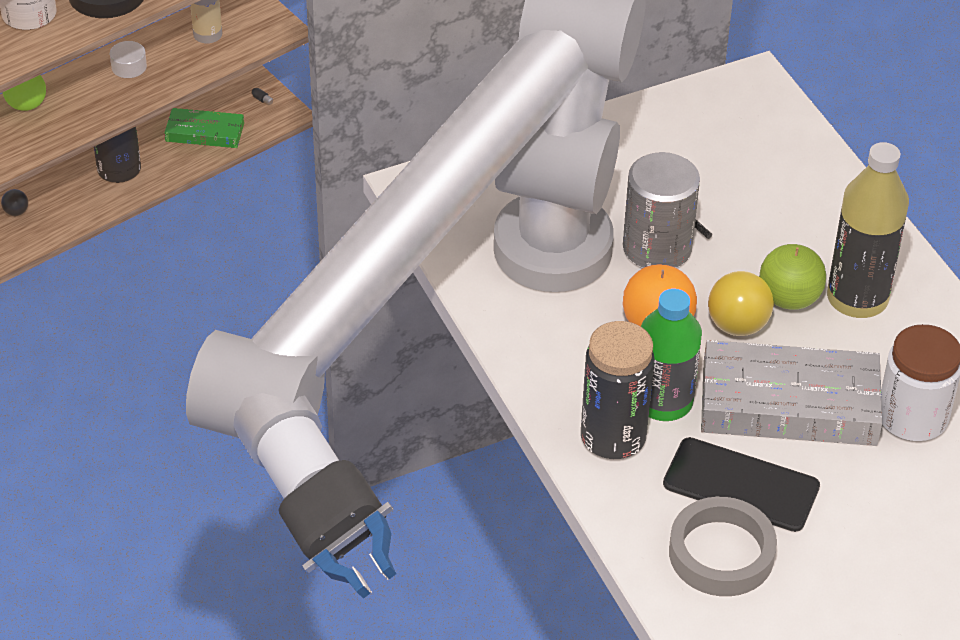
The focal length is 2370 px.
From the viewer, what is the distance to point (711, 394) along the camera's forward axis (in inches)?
92.17

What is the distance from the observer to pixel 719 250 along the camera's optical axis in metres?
2.53

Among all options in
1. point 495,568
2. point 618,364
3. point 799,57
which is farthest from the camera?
point 799,57

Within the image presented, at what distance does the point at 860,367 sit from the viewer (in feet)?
7.77

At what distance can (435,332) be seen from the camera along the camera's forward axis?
301.2 cm

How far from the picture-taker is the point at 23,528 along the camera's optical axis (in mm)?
3120

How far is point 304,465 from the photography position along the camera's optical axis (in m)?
2.17

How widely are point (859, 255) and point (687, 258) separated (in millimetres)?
198

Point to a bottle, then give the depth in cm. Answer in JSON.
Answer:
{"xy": [869, 236], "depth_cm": 237.6}

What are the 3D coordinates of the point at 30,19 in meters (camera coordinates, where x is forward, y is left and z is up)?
(3.246, 0.615, 0.411)

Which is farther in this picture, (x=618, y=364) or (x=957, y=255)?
(x=957, y=255)

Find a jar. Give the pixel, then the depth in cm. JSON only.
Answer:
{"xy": [920, 382], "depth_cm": 228.7}

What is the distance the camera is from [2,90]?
319.5cm

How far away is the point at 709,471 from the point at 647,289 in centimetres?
20.5

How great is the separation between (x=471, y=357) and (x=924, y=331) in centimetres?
46.0

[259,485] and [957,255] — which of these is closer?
[259,485]

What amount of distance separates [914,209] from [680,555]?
146.2cm

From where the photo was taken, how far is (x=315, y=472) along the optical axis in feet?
7.11

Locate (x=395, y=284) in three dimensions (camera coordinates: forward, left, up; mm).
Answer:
(2292, 82, 34)
